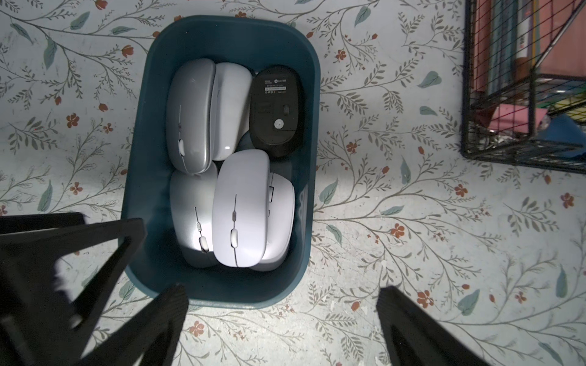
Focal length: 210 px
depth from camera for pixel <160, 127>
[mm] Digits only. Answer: 206
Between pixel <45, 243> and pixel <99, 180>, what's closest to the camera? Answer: pixel <45, 243>
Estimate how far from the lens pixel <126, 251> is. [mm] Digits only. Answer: 140
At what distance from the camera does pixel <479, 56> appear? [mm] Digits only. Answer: 252
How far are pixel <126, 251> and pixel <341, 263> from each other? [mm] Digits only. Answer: 204
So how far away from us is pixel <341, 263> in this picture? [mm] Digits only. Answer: 238
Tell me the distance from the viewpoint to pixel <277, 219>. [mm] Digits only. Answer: 212
